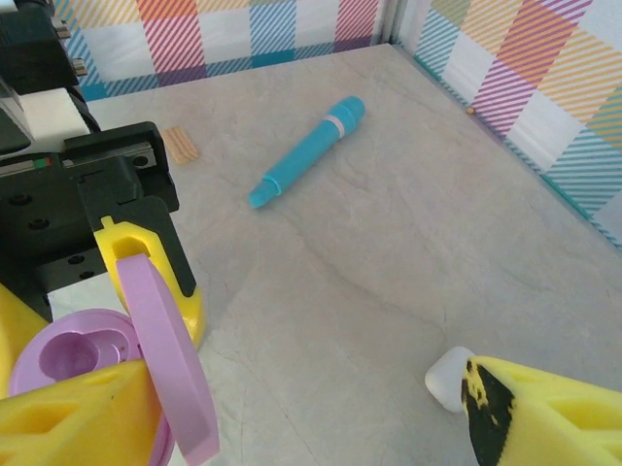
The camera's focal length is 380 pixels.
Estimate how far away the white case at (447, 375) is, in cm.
36.0
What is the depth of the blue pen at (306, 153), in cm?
50.2
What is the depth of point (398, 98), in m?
0.64
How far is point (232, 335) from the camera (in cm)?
38.2
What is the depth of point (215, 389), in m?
0.35
